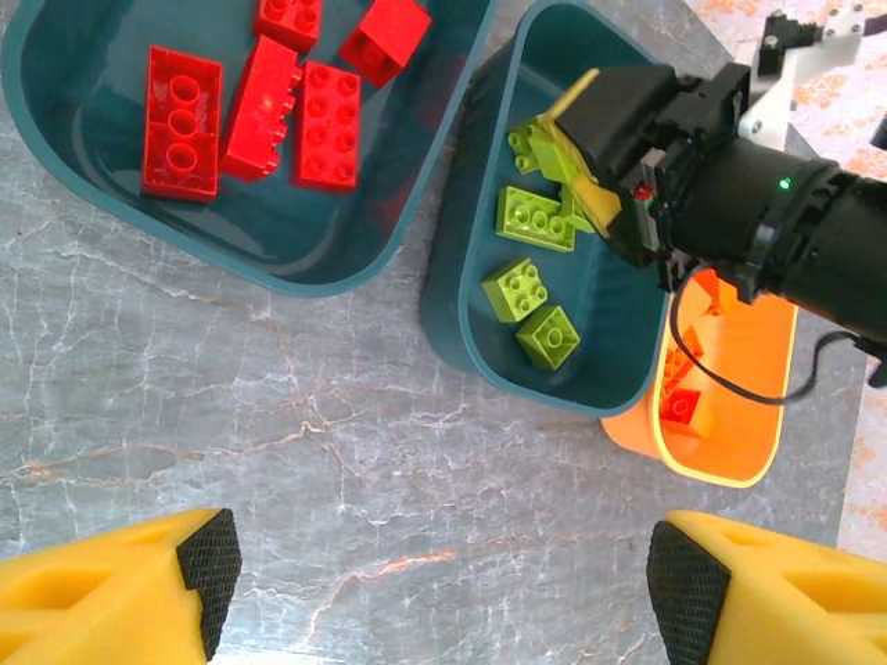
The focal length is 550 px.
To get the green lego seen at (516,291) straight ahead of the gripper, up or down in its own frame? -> down
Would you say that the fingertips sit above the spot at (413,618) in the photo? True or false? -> true
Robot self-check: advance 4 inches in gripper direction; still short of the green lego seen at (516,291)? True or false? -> true
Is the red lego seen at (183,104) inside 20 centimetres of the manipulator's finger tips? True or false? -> false
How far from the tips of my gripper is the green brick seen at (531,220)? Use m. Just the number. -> 0.310
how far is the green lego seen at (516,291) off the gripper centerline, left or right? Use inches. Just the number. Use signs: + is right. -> +1.8
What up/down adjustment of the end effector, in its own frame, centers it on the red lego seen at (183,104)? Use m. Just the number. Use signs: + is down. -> -0.059
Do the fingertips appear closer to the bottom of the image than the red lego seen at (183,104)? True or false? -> true
